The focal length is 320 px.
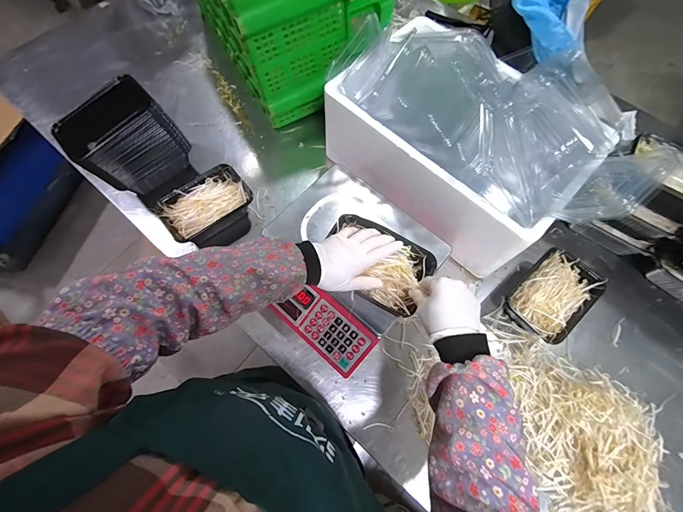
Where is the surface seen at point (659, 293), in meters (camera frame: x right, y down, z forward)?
(0.683, 0.080, 0.691)

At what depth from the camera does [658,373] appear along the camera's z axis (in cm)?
63.2

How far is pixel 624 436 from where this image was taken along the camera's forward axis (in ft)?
1.750

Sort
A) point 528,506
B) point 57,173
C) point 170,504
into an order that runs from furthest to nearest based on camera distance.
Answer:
point 57,173, point 528,506, point 170,504

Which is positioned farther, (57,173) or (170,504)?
(57,173)

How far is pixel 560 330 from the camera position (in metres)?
0.603

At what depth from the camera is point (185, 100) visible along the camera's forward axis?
870mm

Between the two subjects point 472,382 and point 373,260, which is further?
point 373,260

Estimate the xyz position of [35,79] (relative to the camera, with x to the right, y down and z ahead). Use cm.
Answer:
(-83.1, -48.1, 87.4)

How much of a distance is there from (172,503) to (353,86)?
28.10 inches

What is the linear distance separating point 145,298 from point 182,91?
80.2 centimetres

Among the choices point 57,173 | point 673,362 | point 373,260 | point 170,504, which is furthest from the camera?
point 57,173

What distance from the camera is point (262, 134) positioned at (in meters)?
0.826

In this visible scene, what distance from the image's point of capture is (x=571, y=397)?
0.578 m

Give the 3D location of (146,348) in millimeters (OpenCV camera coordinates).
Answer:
(-189, 90, 310)

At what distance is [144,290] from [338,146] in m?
0.524

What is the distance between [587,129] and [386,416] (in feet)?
2.039

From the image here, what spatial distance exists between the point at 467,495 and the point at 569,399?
0.392 m

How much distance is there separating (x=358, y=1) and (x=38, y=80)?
888mm

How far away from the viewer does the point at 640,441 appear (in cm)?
53.2

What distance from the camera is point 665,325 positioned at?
66.9cm

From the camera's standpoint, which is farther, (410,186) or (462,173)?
(410,186)

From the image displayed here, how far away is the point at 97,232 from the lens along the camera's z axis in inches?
61.73
